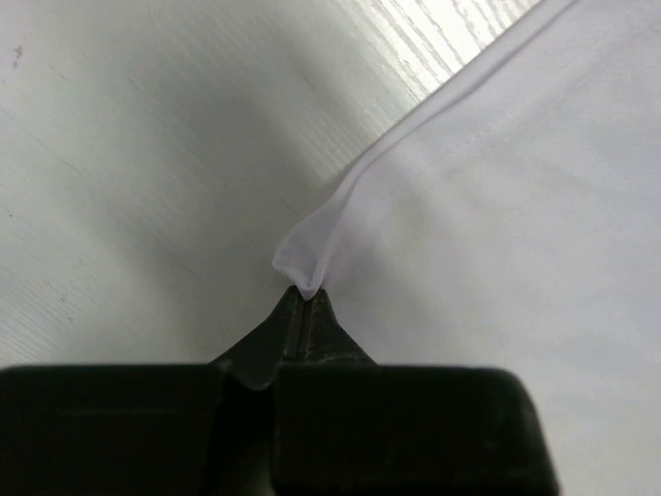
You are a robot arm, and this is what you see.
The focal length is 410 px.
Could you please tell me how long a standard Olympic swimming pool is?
A standard Olympic swimming pool is 50 metres long.
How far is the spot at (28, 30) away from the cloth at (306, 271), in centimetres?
~11.2 cm
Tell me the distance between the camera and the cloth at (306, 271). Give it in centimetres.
Estimated at 14.8 cm.
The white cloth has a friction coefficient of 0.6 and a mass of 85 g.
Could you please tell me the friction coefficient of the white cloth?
The white cloth's friction coefficient is 0.6.
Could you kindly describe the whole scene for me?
A white cloth covers much of the right side of the view, lying over a pale surface with fine grain lines and small marks. Black gripper jaws reach in from the bottom and hold a fold at the cloth's edge. Light reflects off the surface near the top, and a soft shadow falls to the left of the cloth.
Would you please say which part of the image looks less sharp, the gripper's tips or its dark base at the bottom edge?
The dark base at the bottom
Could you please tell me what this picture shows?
A dark gripper is pinching the edge of a piece of white fabric over a pale, scuffed surface.
